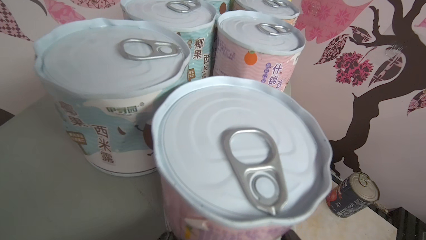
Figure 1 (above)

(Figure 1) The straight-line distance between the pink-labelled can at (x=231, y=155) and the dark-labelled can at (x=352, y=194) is fifty-one centimetres.
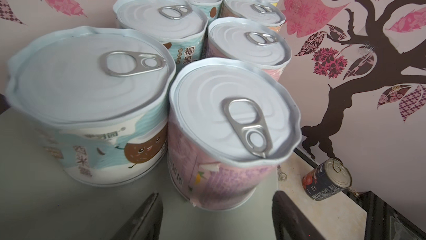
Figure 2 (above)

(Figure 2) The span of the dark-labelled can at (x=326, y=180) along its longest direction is thirteen centimetres.
